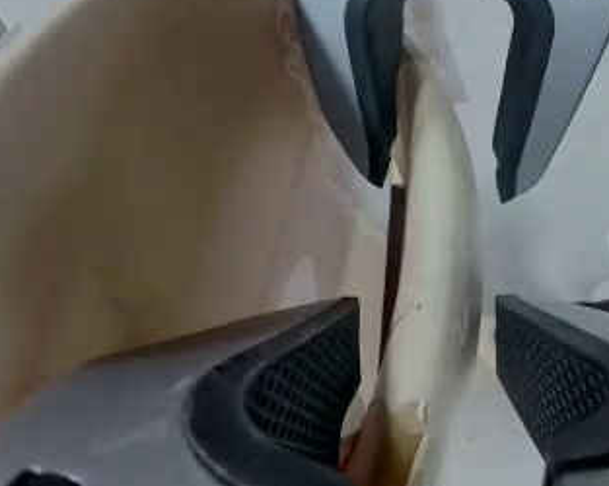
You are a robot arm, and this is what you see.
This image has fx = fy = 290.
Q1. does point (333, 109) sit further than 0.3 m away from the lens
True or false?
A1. false

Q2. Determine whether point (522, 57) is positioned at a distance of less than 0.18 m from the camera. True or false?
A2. true

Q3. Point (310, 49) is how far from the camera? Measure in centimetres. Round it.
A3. around 11 cm

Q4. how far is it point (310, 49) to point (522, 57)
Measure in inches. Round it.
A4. around 4 in

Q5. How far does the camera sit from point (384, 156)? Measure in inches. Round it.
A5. around 5 in

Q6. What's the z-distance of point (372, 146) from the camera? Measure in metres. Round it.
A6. around 0.12 m

